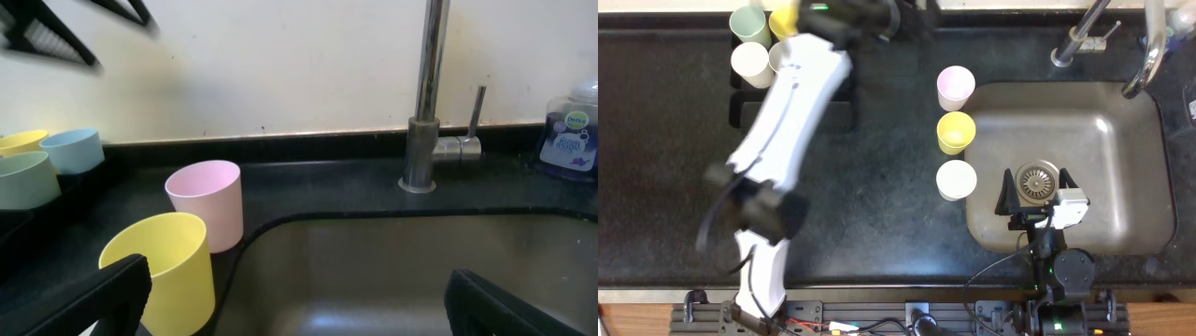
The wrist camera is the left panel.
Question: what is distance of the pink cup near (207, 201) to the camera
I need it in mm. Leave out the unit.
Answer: 292

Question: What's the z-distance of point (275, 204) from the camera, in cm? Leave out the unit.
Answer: 41.1

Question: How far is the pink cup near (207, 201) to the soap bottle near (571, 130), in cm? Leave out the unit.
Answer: 47.4

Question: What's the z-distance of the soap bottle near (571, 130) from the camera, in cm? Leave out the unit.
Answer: 40.6

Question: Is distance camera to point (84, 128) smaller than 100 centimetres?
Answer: Yes.

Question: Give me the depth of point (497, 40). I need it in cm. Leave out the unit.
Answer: 43.0

